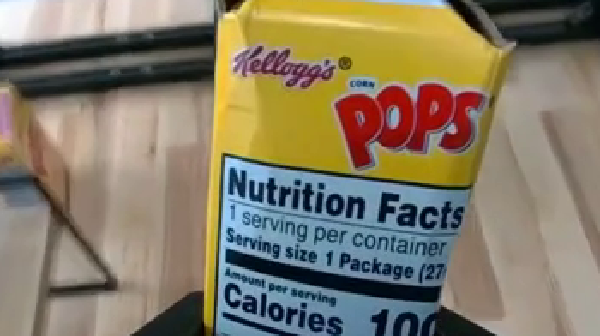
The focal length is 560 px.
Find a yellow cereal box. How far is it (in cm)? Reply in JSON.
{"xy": [364, 54], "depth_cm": 7.0}
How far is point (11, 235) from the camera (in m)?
0.376
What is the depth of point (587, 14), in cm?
59.6
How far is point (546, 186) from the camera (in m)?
0.526
